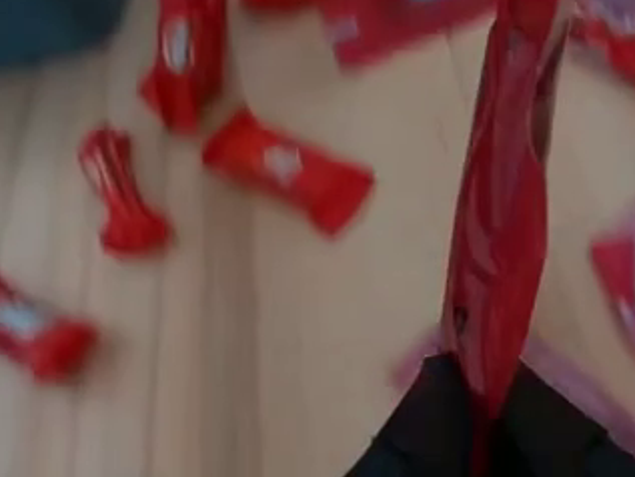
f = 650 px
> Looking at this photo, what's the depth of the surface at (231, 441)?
27cm or so.
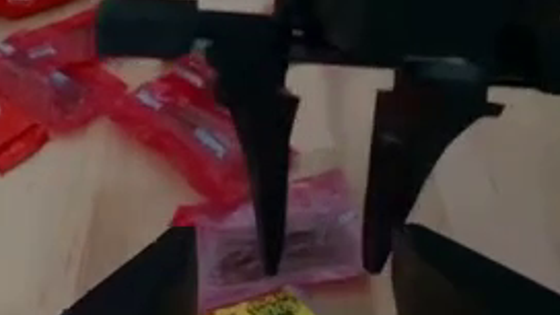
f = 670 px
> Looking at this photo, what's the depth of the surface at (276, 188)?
24cm or so.
